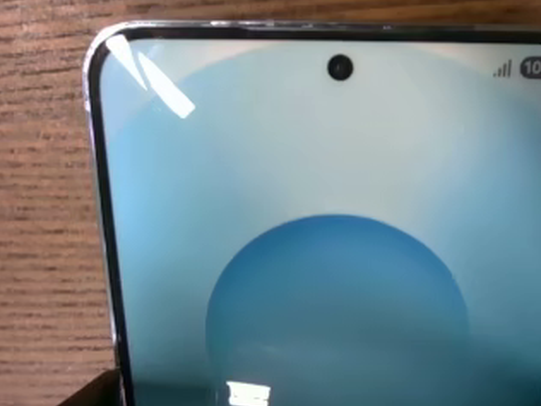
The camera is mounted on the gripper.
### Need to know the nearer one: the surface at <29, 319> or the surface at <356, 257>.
the surface at <356, 257>

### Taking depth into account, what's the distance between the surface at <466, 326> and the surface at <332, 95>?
3.8 cm

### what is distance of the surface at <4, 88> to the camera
9.0 cm

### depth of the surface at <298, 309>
8.1 cm

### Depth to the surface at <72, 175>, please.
9.3 cm

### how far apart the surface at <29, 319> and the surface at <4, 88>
3.9 cm

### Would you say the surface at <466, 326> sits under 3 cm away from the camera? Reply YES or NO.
NO

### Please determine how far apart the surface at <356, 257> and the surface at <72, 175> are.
4.8 cm

